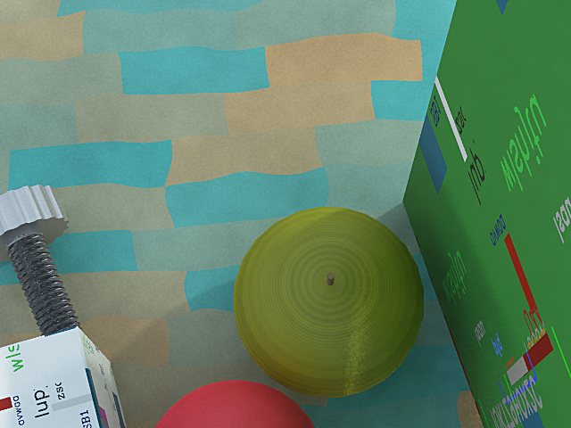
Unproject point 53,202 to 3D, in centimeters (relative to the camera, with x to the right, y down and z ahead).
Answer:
(-9.1, -0.4, 49.6)

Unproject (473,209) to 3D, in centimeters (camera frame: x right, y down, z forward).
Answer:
(5.9, -0.1, 39.5)

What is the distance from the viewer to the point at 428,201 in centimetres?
46.4

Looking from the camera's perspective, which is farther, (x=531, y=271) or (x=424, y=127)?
(x=424, y=127)

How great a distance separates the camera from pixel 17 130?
53.2cm

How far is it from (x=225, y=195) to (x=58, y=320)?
0.289ft

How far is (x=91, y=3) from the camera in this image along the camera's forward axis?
54.8cm

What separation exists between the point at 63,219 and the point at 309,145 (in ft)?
0.350

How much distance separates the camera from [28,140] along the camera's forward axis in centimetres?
53.1

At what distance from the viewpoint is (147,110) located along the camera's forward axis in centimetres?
53.4

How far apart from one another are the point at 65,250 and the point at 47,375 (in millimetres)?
101

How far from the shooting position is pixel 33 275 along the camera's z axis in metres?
0.489

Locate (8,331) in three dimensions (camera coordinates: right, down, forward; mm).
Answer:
(-112, 47, 509)

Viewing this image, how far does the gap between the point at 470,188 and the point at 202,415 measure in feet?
0.413

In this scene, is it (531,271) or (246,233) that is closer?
(531,271)

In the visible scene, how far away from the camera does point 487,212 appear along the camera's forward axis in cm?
37.7

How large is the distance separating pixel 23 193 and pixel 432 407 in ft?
0.591

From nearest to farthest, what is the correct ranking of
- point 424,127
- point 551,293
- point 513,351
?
point 551,293, point 513,351, point 424,127

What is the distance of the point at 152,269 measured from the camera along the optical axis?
515 millimetres

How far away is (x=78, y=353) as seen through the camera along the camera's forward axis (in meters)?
0.427

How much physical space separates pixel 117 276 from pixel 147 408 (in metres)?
0.055

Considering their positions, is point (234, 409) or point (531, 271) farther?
point (234, 409)

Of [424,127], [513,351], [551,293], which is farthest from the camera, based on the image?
[424,127]
